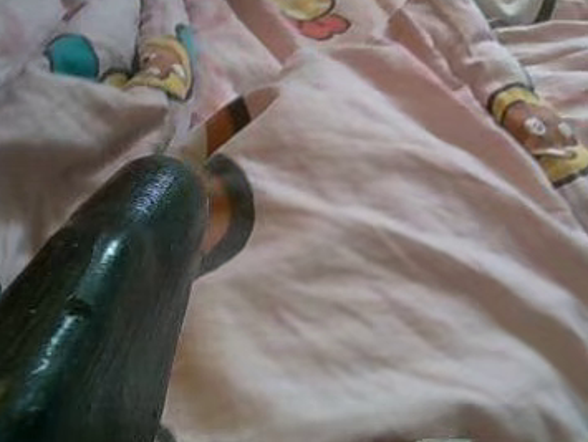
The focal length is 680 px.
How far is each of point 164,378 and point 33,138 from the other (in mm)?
252

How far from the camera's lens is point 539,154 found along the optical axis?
0.34 m

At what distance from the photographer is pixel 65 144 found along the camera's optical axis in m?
0.32

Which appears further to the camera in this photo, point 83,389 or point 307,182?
point 307,182

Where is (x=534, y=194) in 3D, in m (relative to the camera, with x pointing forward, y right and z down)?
(0.313, 0.116, -0.013)

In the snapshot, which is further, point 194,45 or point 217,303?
point 194,45

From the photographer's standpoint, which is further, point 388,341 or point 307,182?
point 307,182

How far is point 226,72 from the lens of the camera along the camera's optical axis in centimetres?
42.5

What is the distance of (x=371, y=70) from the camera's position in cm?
38.6

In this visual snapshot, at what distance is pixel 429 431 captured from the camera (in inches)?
8.38

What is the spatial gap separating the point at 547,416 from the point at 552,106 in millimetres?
218

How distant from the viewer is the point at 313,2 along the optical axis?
0.56 metres

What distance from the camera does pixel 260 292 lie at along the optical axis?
23.9cm

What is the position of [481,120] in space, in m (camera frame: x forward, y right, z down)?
(0.347, 0.100, -0.054)

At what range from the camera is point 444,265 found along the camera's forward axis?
26.3cm

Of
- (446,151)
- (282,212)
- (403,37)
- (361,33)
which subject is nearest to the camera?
(282,212)

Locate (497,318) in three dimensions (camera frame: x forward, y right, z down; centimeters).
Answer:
(25.7, 8.0, 3.8)

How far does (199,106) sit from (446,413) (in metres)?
0.22

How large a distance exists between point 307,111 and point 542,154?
13.1 cm

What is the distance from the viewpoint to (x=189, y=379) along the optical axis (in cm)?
21.4

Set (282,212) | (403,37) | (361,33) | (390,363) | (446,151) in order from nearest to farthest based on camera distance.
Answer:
(390,363)
(282,212)
(446,151)
(403,37)
(361,33)

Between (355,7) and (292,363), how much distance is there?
41.1 cm

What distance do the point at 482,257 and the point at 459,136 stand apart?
8.5 centimetres
